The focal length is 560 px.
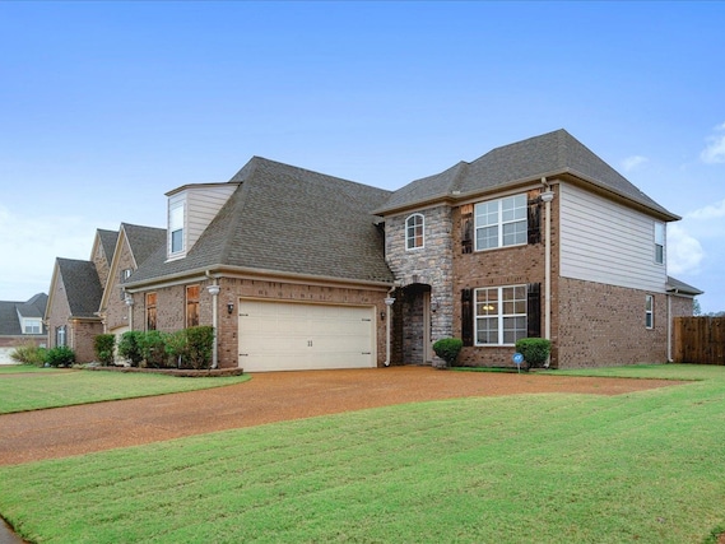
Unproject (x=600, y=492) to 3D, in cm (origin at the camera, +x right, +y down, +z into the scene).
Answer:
(170, 158, 406)

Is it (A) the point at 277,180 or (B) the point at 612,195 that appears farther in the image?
(A) the point at 277,180

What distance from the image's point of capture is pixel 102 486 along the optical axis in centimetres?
470

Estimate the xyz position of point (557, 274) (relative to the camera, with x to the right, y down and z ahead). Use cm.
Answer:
(535, 7, 1554)

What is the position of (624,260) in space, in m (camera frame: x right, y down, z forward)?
(8.52, -0.37, 18.45)

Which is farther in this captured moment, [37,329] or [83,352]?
[37,329]

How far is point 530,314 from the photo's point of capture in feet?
52.3

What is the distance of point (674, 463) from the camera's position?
4.83 meters

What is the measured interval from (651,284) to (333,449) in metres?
17.6

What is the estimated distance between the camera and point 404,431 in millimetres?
6499

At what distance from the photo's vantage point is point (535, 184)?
1605 centimetres

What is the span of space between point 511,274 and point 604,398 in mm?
7863

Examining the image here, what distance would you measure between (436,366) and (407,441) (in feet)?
39.3

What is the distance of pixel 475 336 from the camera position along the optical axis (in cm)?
1740

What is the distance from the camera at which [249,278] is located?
1667 cm

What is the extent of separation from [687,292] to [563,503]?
21.4 m

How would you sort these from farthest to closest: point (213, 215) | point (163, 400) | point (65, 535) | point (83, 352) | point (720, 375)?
1. point (83, 352)
2. point (213, 215)
3. point (720, 375)
4. point (163, 400)
5. point (65, 535)

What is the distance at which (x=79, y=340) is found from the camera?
30251 mm

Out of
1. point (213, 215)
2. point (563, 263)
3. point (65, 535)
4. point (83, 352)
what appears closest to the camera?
point (65, 535)

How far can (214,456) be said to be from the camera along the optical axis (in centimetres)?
552

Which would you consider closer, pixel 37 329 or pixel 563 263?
pixel 563 263

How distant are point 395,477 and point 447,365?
43.2ft

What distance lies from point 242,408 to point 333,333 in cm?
967
